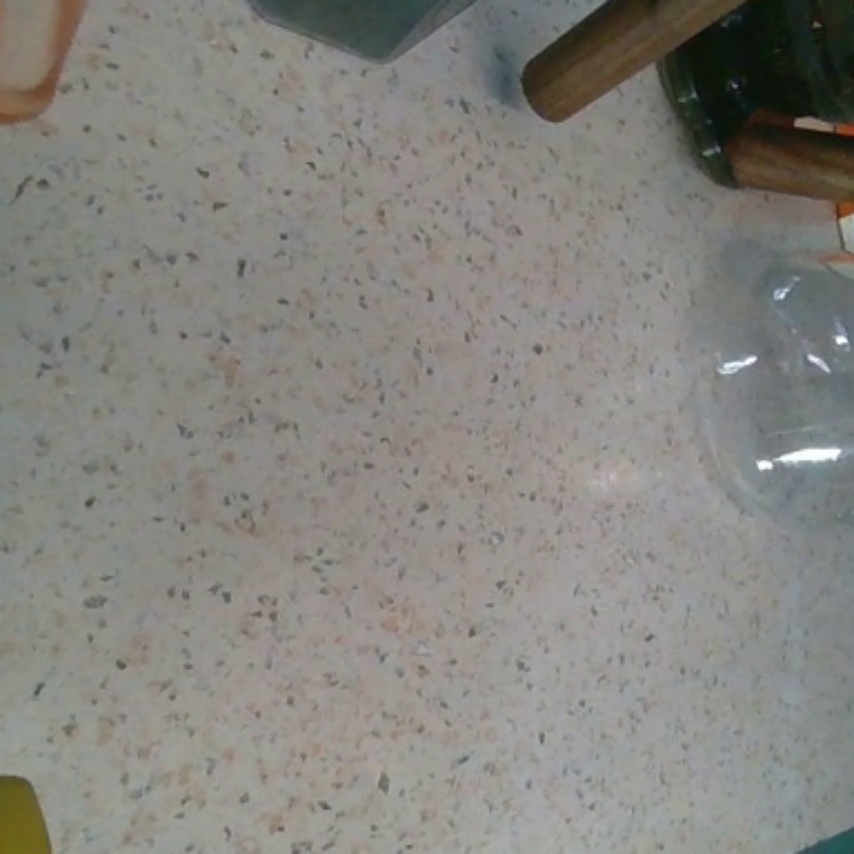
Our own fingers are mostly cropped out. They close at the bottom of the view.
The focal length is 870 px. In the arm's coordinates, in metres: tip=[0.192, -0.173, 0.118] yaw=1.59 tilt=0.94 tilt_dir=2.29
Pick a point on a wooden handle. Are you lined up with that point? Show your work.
Wooden handle: at (783, 159)
Spot straight below the gripper: (72, 716)
Gap right in the picture ≈ 0.238 m
Gap up in the picture ≈ 0.183 m
Picture right, in the arm's axes = (cos(yaw), sin(yaw)) = (cos(1.59), sin(1.59)) = (-0.019, 1.000)
Picture up, in the arm's axes = (-sin(yaw), cos(yaw)) = (-1.000, -0.019)
Move = gap right × picture right + gap up × picture up = 0.238 × (-0.019, 1.000) + 0.183 × (-1.000, -0.019) = (-0.188, 0.235) m
Goal = tip + move = (0.192, -0.173) + (-0.188, 0.235) = (0.004, 0.062) m
Length of the move = √((-0.188)² + 0.235²) = 0.301 m
Lined up (within 0.02 m)? 0.301 ≥ 0.02, so no
